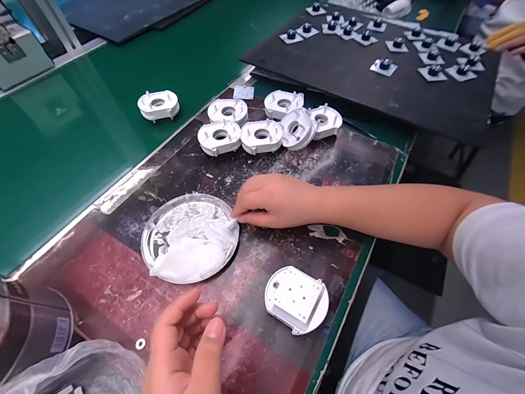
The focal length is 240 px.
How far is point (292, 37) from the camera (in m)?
0.572
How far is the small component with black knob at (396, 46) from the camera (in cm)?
55.4
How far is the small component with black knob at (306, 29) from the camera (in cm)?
60.2
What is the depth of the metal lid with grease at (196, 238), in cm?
33.5
